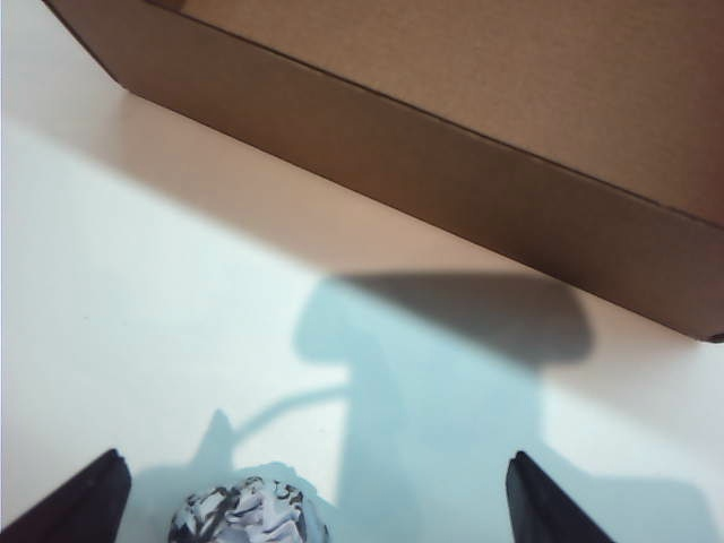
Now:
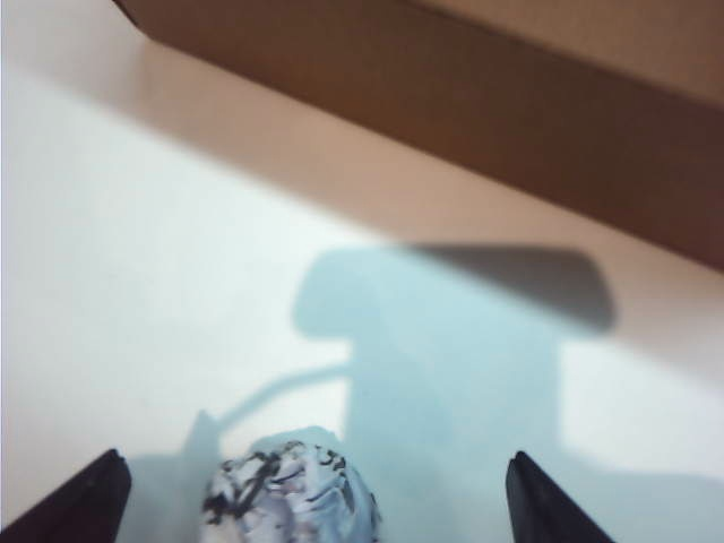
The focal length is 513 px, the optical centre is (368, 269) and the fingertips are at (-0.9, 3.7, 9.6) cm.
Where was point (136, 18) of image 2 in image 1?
[117, 76]
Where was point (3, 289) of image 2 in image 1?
out of view
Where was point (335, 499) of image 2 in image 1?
[289, 531]
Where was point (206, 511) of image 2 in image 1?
[171, 541]
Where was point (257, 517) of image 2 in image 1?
out of view
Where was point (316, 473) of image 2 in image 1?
[273, 507]
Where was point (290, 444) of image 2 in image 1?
[249, 479]
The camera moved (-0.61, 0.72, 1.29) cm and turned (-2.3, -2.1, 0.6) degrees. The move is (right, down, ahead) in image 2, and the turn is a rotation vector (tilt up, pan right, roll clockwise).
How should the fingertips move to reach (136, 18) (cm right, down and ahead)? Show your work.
In image 1: (117, 76)
Lens distortion: small
Corrected for the turn = (117, 76) rotated by (2.3, 2.1, -0.6) degrees = (134, 58)
Disparity in y = 58 - 18 = 40 px
Pixels from centre = 58 - 269 = -211 px
Depth = (focal length * move down - pixels from centre * move ahead) / disparity = (513 * 0.72 - (-211) * 1.29) / 40 = (369.36 - (-272.19)) / 40 = 641.55 / 40 = 16.0 cm
Right of the camera = (x - centre x) * depth / focal length = (136 - 368) * 16.0 / 513 = -7.2 cm
Down from the camera = (y - centre y) * depth / focal length = (18 - 269) * 16.0 / 513 = -7.8 cm
From the fingertips = (right, down, depth) - fingertips = (-7.2, -7.8, 16.0) - (-0.9, 3.7, 9.6) = (-6.3, -11.5, 6.4) cm
Between the fingers? no
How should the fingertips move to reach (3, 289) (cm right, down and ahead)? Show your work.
In image 1: out of view, so can't triangulate
Estimated depth ≈ 15.3 cm
Right of the camera = (x - centre x) * depth / focal length = (3 - 368) * 15.3 / 513 = -10.9 cm
Down from the camera = (y - centre y) * depth / focal length = (289 - 269) * 15.3 / 513 = 0.6 cm
From the fingertips = (right, down, depth) - fingertips = (-10.9, 0.6, 15.3) - (-0.9, 3.7, 9.6) = (-10.0, -3.1, 5.7) cm
Between the fingers? no
